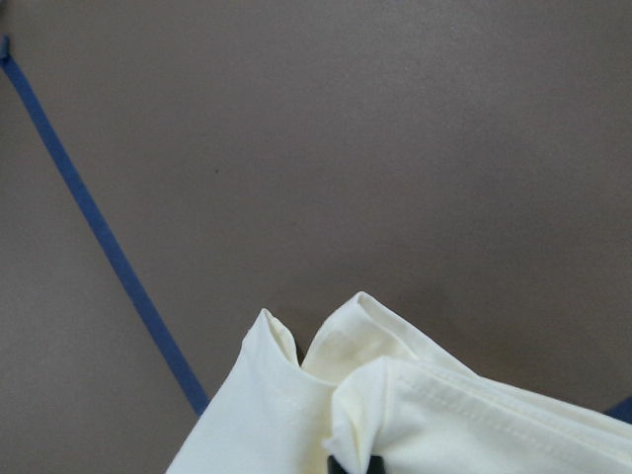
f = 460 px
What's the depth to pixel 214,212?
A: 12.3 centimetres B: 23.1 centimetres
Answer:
B
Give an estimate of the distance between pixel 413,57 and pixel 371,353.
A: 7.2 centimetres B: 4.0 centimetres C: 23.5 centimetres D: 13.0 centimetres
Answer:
D
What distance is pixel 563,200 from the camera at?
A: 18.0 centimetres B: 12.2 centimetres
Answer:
A
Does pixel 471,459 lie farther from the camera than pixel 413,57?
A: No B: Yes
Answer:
A
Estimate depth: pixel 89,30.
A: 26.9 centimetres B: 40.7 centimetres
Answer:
A
